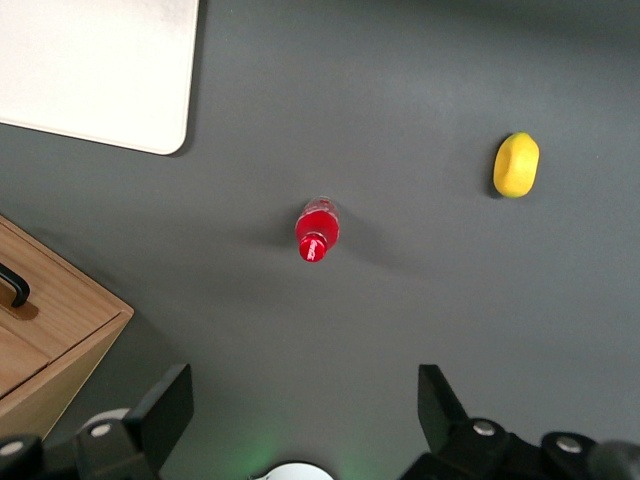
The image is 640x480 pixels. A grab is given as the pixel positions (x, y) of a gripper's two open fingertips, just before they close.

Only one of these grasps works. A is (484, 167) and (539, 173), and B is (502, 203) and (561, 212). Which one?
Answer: A

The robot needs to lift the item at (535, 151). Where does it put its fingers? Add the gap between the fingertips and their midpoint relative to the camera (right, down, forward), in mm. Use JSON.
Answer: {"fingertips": [[484, 163], [543, 167]], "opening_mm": 81, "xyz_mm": [258, -103, 523]}

